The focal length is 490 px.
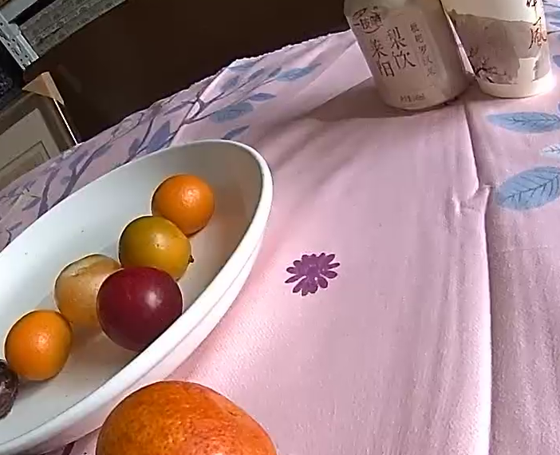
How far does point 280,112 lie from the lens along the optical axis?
0.401 m

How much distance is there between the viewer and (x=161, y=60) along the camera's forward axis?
44.27 inches

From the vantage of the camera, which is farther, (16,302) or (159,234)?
(16,302)

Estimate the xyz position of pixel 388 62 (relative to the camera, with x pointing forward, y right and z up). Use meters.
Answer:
(0.301, 0.072, 0.108)

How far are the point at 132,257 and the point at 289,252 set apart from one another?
7.9 cm

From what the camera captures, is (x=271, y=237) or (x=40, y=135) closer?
(x=271, y=237)

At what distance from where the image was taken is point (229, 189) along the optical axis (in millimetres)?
293

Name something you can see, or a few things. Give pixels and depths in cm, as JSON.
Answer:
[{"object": "drink can", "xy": [407, 42], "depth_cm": 28.7}, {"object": "paper cup", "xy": [502, 22], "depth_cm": 24.7}, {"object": "red plum", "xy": [140, 307], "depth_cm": 19.9}, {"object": "plate", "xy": [235, 258], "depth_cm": 19.6}]

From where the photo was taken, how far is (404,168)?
0.870 feet

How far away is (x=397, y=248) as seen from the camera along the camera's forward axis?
0.217 meters

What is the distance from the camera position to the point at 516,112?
0.869 feet

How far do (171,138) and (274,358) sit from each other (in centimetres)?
31.5

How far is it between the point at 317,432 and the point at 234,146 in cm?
19.0

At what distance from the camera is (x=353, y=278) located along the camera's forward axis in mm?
214

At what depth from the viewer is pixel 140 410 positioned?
102 mm

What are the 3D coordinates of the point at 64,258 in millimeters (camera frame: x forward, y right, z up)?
(347, -162, -19)

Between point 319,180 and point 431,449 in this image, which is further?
point 319,180

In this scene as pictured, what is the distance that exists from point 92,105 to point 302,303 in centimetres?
113.8
